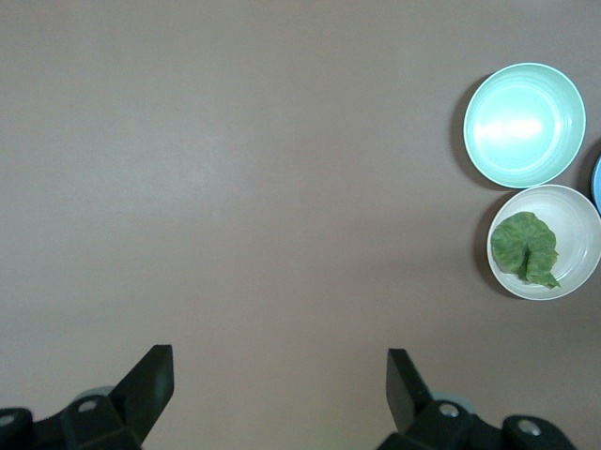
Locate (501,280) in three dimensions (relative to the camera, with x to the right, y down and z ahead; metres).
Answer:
(0.337, 0.088, 0.614)

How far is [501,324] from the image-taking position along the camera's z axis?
64.9 centimetres

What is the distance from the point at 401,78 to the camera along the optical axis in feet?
1.961

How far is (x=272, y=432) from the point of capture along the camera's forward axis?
0.669 metres

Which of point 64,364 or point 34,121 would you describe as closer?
point 34,121

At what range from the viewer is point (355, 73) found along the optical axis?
0.596m

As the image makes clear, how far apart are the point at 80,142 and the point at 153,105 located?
0.140m

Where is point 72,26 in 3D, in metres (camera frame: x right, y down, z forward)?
(-0.374, -0.328, 0.584)

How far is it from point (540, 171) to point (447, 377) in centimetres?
39.5

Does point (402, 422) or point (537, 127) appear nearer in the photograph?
point (402, 422)

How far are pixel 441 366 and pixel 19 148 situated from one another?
825 mm

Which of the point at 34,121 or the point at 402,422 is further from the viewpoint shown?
the point at 34,121

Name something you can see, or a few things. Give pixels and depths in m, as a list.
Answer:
- lettuce (524, 247): 0.612 m

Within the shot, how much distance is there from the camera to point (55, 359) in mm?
650

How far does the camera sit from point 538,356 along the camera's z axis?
0.656 m

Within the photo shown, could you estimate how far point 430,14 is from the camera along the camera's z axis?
0.587 meters

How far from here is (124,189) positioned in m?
0.615

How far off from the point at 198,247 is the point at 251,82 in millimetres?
291
